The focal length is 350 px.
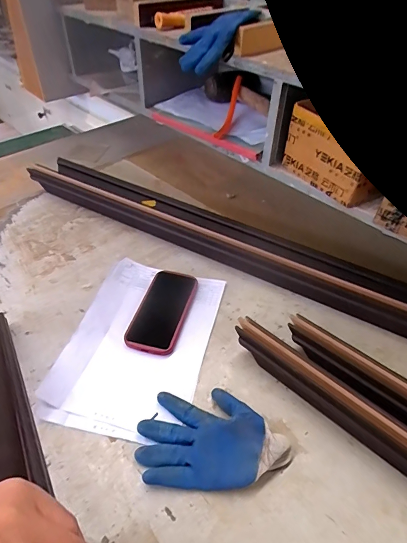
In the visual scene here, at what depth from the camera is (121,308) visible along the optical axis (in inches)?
23.50

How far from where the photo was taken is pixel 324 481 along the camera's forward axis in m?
0.421

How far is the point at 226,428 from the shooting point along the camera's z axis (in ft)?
1.421

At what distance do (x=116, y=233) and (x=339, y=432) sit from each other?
562 millimetres

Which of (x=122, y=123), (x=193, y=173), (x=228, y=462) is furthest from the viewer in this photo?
(x=122, y=123)

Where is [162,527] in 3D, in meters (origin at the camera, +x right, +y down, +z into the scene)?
(-0.046, 0.286, 0.387)

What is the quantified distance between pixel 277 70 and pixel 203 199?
372 mm

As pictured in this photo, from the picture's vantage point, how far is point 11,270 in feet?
2.213

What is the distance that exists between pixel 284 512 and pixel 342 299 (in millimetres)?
353

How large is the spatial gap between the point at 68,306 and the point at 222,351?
282 mm

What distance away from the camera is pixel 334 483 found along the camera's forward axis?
420mm

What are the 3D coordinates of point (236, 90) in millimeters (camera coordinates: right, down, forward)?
(81, -436, 834)

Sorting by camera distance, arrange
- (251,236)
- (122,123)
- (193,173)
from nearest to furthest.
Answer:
(251,236), (193,173), (122,123)

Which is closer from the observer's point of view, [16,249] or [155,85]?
[16,249]

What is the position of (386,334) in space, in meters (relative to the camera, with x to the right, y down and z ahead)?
(0.308, 0.105, 0.580)

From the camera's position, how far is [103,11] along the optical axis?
36.60 inches

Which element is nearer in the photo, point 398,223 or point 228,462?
point 228,462

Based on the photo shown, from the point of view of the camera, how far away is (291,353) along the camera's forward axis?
484 mm

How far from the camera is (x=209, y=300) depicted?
62.0 cm

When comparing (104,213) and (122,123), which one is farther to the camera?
(122,123)

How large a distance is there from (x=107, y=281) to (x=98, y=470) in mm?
308

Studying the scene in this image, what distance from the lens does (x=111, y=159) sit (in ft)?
3.539

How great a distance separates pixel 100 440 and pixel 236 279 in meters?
0.360
